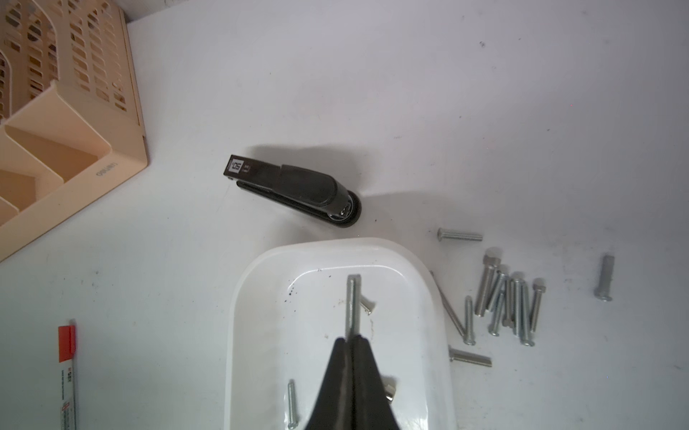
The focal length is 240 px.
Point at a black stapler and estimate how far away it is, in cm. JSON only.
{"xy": [307, 190], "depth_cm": 20.3}
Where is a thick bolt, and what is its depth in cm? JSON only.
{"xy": [491, 262], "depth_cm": 20.4}
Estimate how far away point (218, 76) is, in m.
0.336
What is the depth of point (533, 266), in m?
0.202
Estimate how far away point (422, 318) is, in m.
0.213
